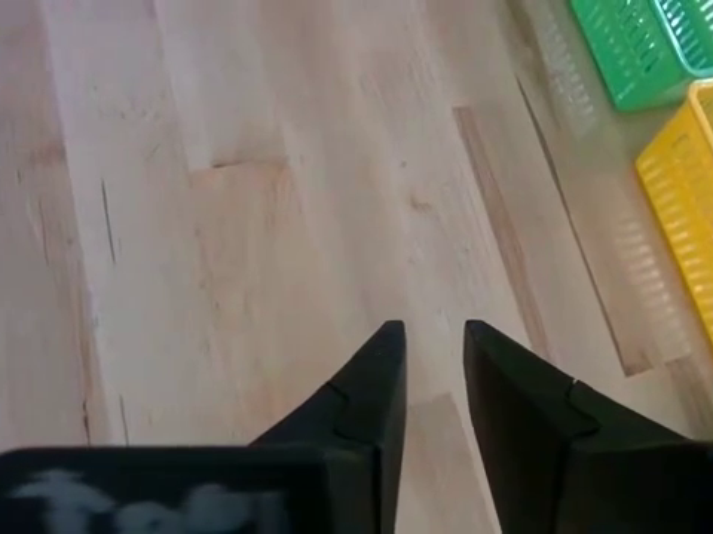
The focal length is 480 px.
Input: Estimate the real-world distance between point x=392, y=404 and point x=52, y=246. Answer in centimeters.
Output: 18.4
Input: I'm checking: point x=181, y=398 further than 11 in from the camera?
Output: No
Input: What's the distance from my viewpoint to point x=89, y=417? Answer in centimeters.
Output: 18.9
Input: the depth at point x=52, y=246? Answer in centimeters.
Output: 20.2
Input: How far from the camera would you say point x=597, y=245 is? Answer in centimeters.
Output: 23.8
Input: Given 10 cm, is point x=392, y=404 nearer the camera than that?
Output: Yes
